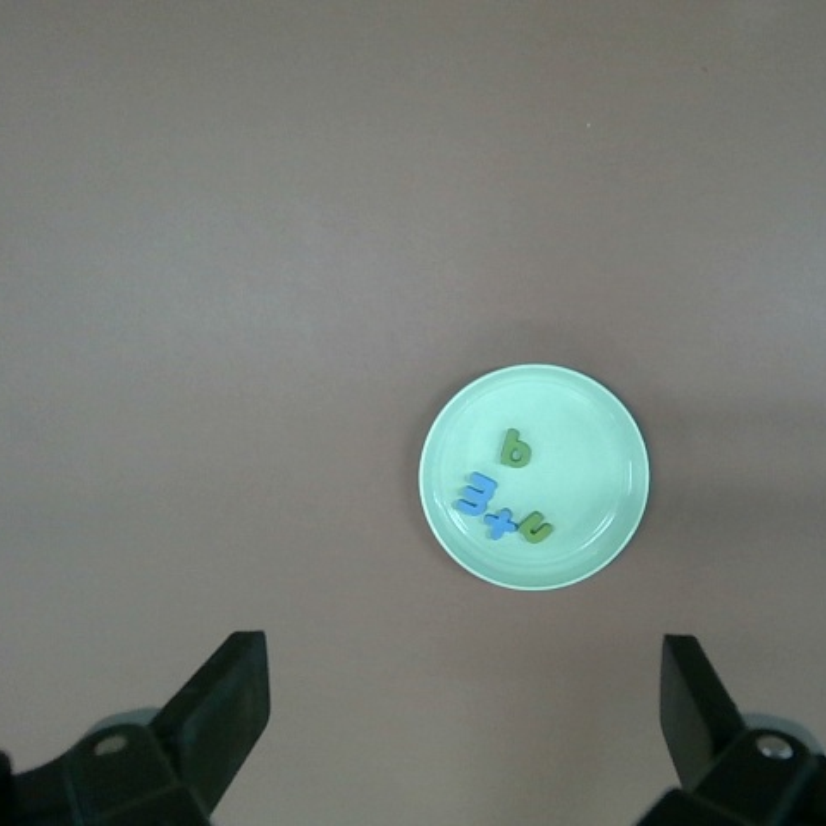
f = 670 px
**Would the green p-like letter at (513, 451) remain out ahead of the end effector after it moves 25 centimetres forward?**
yes

**In the direction the gripper is pointing, how far off is the pale mint green round plate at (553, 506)? Use cm.**
44 centimetres

**In this picture, the pale mint green round plate is left of the gripper or right?**
right

**In this wrist-cam shot, is the green p-like letter at (513, 451) on the left or the right side of the fingers?**
right

